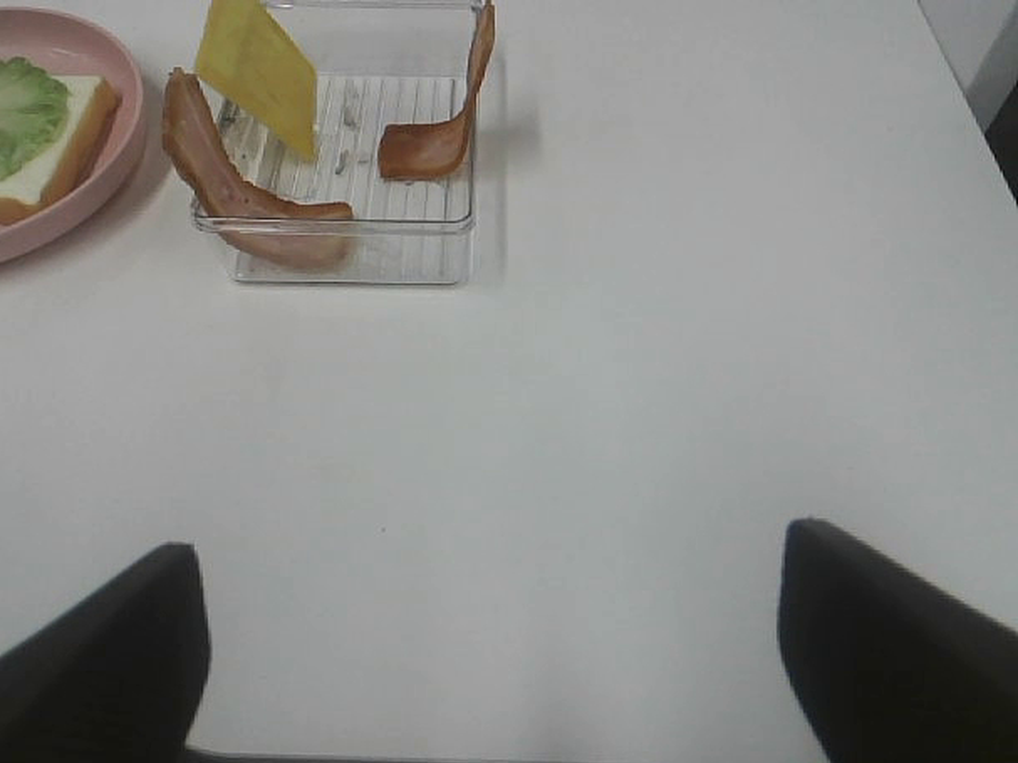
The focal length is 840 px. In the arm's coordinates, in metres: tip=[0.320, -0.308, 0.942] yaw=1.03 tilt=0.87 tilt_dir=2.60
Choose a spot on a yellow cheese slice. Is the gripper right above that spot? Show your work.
Yellow cheese slice: at (257, 72)
Where the gripper would land: (464, 739)
Gap right in the image ≈ -0.114 m
Gap up in the image ≈ 0.329 m
Image right, in the arm's axes = (cos(yaw), sin(yaw)) = (cos(1.03), sin(1.03)) = (0.515, 0.857)
Image up, in the arm's axes = (-sin(yaw), cos(yaw)) = (-0.857, 0.515)
Move = gap right × image right + gap up × image up = -0.114 × (0.515, 0.857) + 0.329 × (-0.857, 0.515) = (-0.341, 0.072) m
Goal = tip + move = (0.320, -0.308) + (-0.341, 0.072) = (-0.021, -0.236) m
Length of the move = √((-0.341)² + 0.072²) = 0.349 m
Lined up (within 0.02 m)? 0.349 ≥ 0.02, so no
